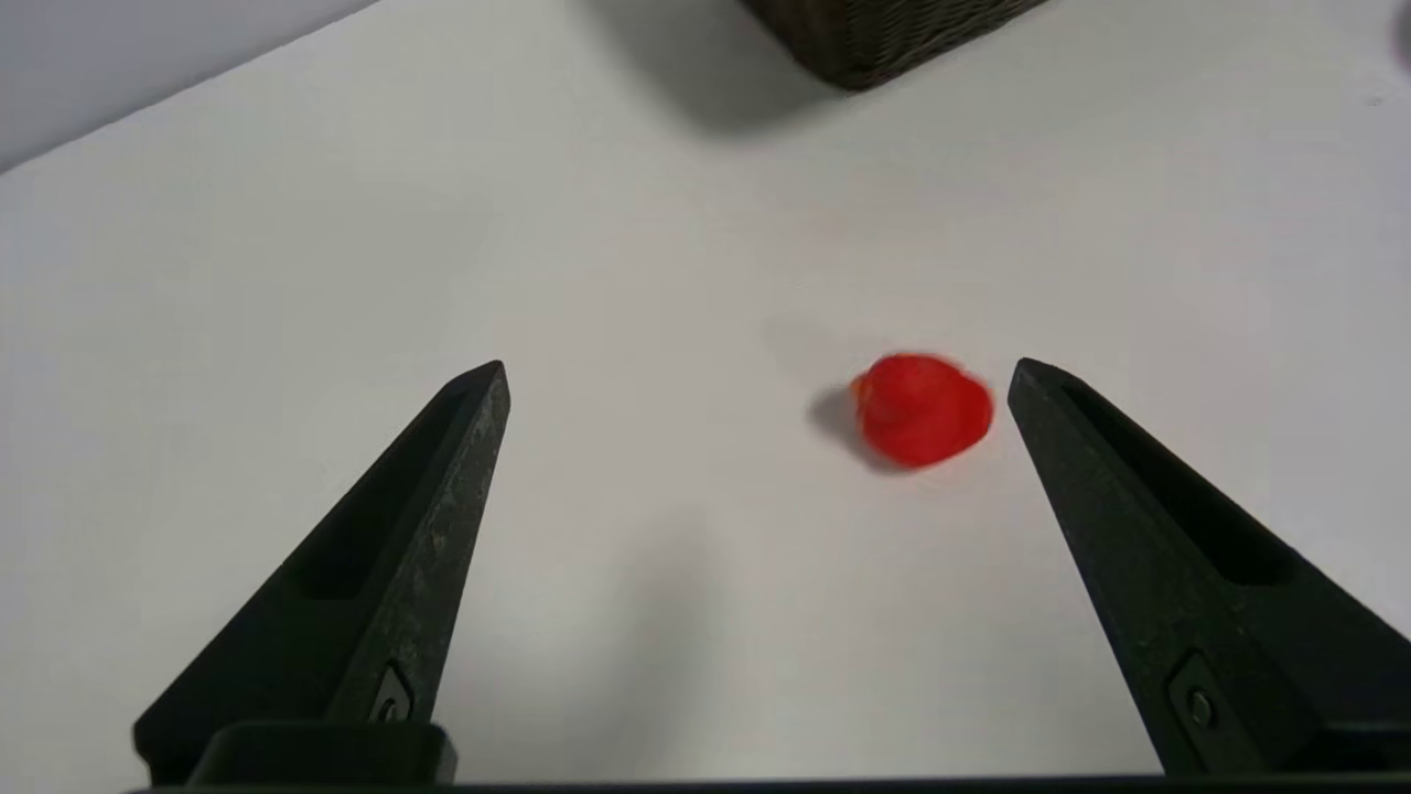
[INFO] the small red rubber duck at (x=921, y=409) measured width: 5 cm.
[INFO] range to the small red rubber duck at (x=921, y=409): 26 cm.
